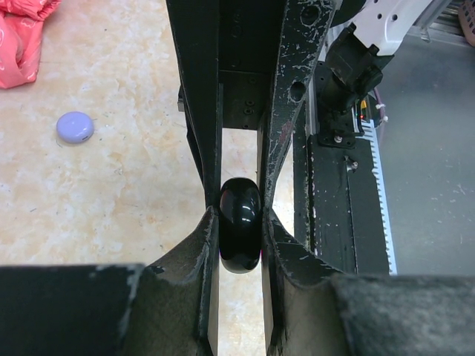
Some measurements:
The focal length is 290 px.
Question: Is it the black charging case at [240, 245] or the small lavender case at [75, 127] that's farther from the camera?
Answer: The small lavender case.

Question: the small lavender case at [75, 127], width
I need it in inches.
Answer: 2.0 in.

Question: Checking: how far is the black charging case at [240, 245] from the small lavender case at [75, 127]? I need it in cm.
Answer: 38.9 cm.

